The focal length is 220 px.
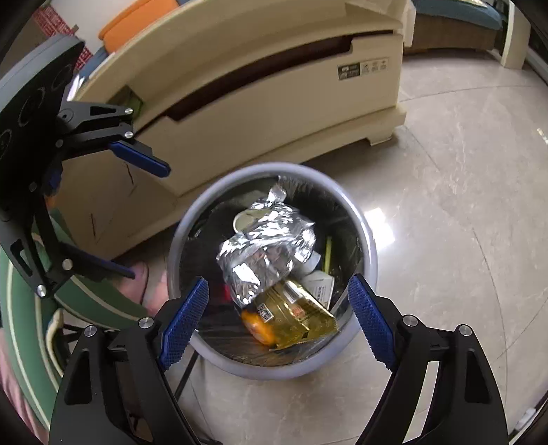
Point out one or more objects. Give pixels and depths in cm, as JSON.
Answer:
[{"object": "foil wrapper", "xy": [264, 250], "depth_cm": 21.9}, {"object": "gold packet", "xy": [299, 316], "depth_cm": 21.3}, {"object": "orange lid", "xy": [258, 327], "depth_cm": 23.1}, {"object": "bin", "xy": [275, 372], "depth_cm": 16.5}]

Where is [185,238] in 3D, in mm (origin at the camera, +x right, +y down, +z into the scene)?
(-115, 21, 262)

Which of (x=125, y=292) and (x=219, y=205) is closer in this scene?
(x=219, y=205)

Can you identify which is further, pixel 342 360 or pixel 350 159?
pixel 350 159

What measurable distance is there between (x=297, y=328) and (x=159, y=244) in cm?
51.8

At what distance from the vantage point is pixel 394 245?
397mm

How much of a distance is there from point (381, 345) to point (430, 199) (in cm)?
47.2

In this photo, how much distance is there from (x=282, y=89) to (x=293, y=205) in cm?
19.8

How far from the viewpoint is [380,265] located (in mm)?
394

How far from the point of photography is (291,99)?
1.077ft

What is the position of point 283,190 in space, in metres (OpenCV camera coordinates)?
(0.012, -0.041, 0.267)

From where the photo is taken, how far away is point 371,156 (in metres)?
0.481

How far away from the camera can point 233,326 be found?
0.277 meters

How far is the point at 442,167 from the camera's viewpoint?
16.18 inches

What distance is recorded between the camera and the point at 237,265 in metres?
0.227

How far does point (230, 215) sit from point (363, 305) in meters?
0.236

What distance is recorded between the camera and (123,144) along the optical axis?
0.127 metres

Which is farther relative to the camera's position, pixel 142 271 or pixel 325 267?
pixel 142 271
